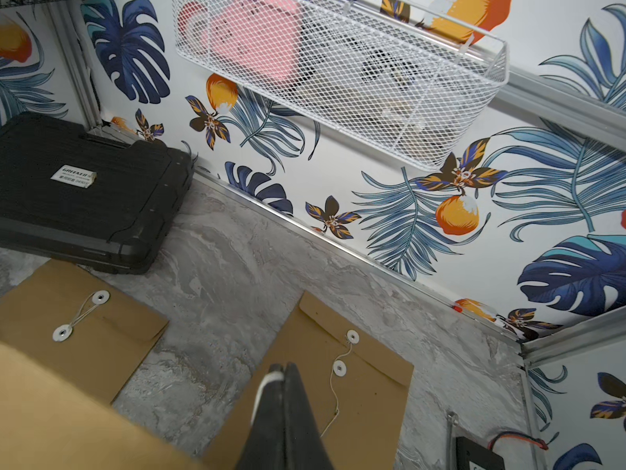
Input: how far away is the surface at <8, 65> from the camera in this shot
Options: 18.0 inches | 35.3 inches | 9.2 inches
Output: 18.0 inches
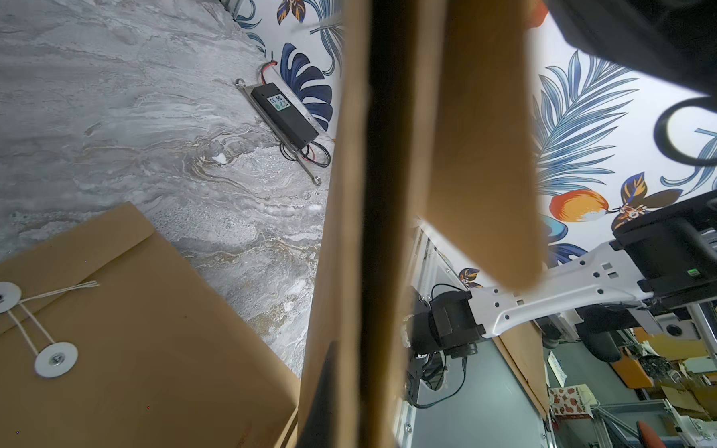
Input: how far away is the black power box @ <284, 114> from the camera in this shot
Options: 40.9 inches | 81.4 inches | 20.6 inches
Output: 20.6 inches
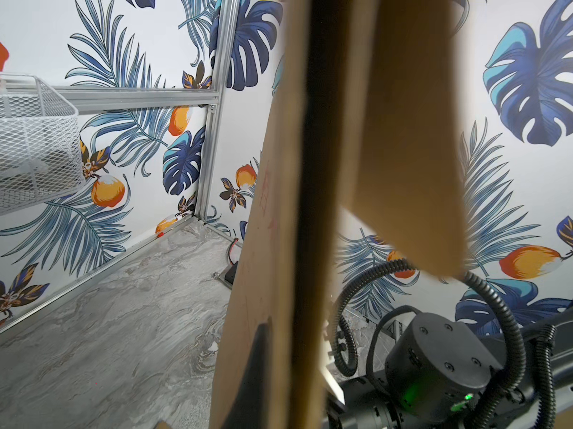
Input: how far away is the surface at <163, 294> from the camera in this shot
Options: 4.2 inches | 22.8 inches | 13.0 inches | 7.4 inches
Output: 22.8 inches
